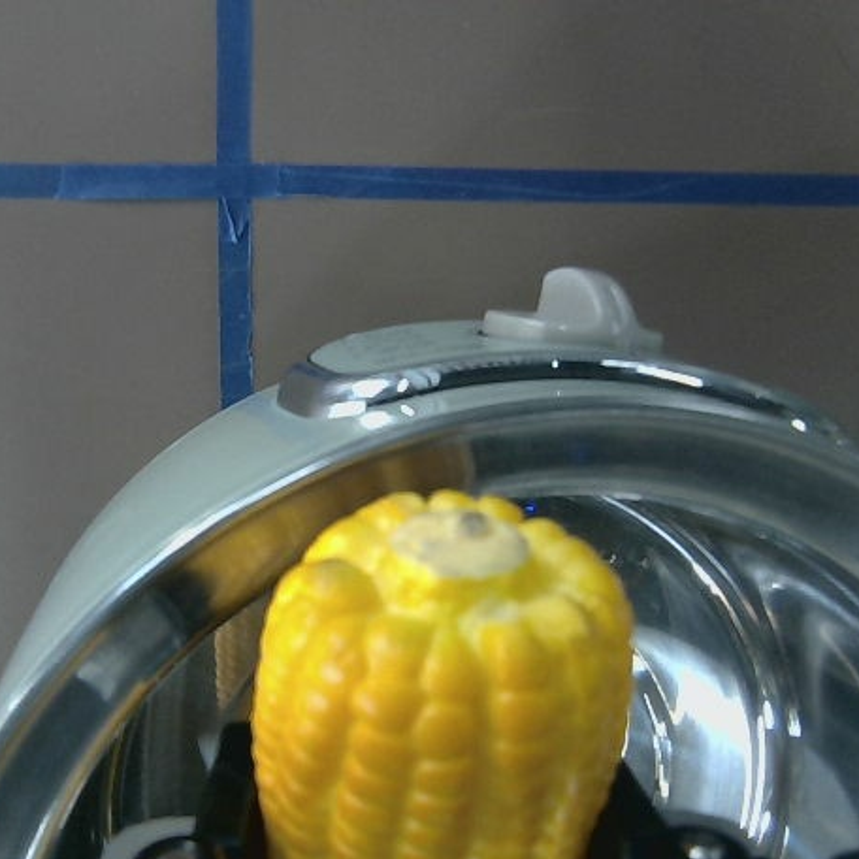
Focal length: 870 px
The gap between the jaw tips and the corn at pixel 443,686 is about 0.057 meters.
